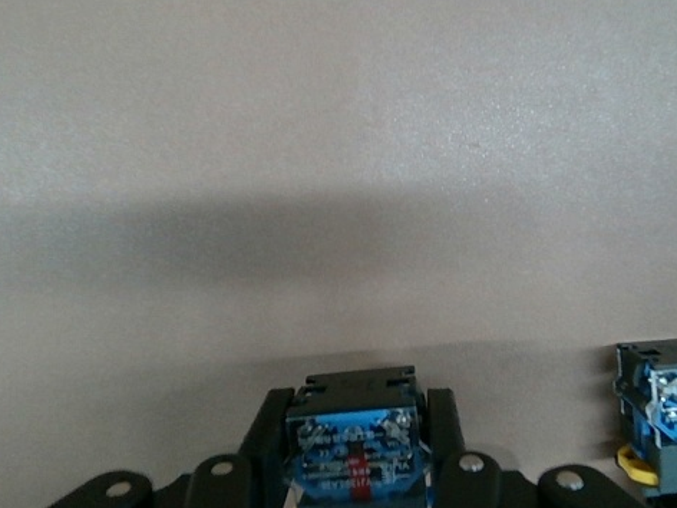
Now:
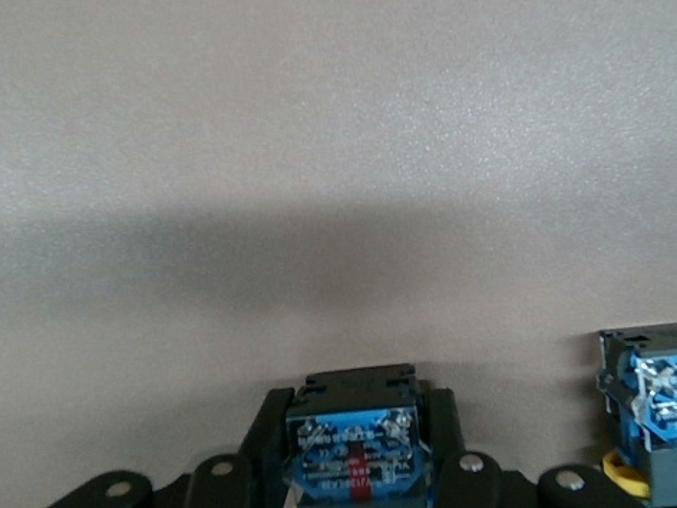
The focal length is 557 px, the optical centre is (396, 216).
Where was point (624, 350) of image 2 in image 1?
[639, 362]
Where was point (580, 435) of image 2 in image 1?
[597, 431]
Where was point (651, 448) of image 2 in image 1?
[661, 445]
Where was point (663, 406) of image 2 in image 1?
[671, 410]
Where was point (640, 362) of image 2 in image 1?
[653, 373]
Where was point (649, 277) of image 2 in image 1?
[660, 299]
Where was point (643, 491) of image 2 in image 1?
[652, 480]
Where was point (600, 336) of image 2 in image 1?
[617, 348]
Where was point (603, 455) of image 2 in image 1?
[617, 449]
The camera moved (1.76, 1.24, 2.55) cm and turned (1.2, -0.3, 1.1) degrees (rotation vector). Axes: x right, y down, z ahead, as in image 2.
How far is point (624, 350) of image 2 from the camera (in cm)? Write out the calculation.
Same point in image 1: (639, 362)
Lens distortion: small
Without the rotation = (639, 362) rotated by (-1.2, 0.3, -1.1) degrees = (647, 370)
Shift in x = 647 − 624 = 23 px
Pixels from centre = 647 − 396 = 251 px
Depth = (focal length × move right − pixels from centre × move ahead) / shift = (557 × 1.76 − 251 × 2.55) / 23 = (980.32 − 640.05) / 23 = 340.27 / 23 = 14.8 cm
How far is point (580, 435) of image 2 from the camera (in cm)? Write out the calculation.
Same point in image 1: (597, 431)
Lens distortion: small
Without the rotation = (597, 431) rotated by (-1.2, 0.3, -1.1) degrees = (606, 441)
Shift in x = 606 − 580 = 26 px
Pixels from centre = 606 − 396 = 210 px
Depth = (focal length × move right − pixels from centre × move ahead) / shift = (557 × 1.76 − 210 × 2.55) / 26 = (980.32 − 535.5) / 26 = 444.82 / 26 = 17.1 cm
